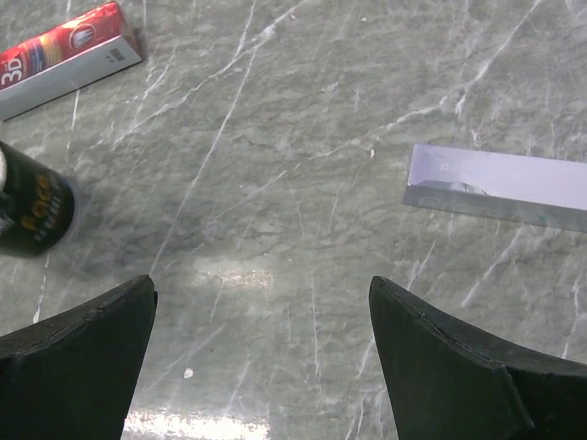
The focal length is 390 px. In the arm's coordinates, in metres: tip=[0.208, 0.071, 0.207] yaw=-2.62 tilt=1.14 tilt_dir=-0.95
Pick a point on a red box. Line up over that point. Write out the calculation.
Red box: pixel (92, 45)
Where the gripper would land: (323, 316)
Gap right in the image ≈ -0.236 m
Gap up in the image ≈ 0.289 m
Image right, in the arm's axes = (cos(yaw), sin(yaw)) = (cos(-2.62), sin(-2.62)) = (-0.867, -0.498)
Image up, in the arm's axes = (-sin(yaw), cos(yaw)) = (0.498, -0.867)
Move = gap right × image right + gap up × image up = -0.236 × (-0.867, -0.498) + 0.289 × (0.498, -0.867) = (0.349, -0.133) m
Goal = tip + move = (0.208, 0.071) + (0.349, -0.133) = (0.557, -0.062) m
Distance to move = √(0.349² + (-0.133)²) = 0.373 m
Lined up before the move (within 0.02 m)? 0.373 ≥ 0.02, so no
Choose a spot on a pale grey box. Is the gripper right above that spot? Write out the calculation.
Pale grey box: pixel (534, 190)
Where the gripper would land: (323, 316)
Gap right in the image ≈ 0.165 m
Gap up in the image ≈ 0.088 m
Image right, in the arm's axes = (cos(yaw), sin(yaw)) = (cos(-2.62), sin(-2.62)) = (-0.867, -0.498)
Image up, in the arm's axes = (-sin(yaw), cos(yaw)) = (0.498, -0.867)
Move = gap right × image right + gap up × image up = 0.165 × (-0.867, -0.498) + 0.088 × (0.498, -0.867) = (-0.099, -0.158) m
Goal = tip + move = (0.208, 0.071) + (-0.099, -0.158) = (0.109, -0.087) m
Distance to move = √((-0.099)² + (-0.158)²) = 0.186 m
Lined up (within 0.02 m)? 0.186 ≥ 0.02, so no
